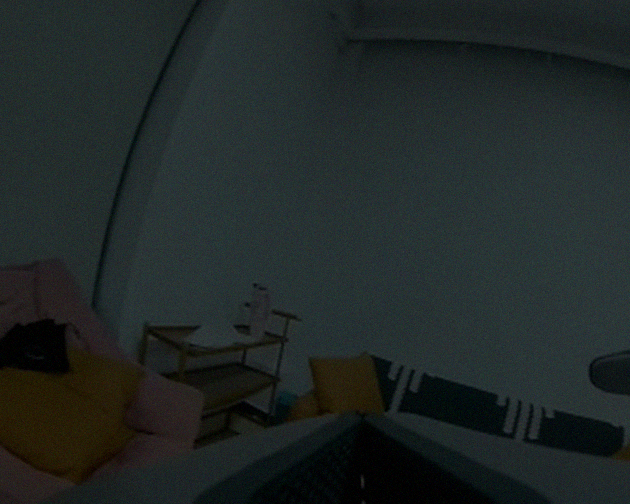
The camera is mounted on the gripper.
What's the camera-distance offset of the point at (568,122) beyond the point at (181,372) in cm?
42

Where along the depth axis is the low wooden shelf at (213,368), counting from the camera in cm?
167

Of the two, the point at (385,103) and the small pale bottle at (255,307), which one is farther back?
point at (385,103)

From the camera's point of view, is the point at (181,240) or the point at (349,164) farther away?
point at (349,164)

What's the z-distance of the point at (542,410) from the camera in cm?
137

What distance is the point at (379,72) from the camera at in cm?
219

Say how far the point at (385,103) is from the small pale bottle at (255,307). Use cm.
166

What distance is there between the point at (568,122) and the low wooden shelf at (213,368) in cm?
262

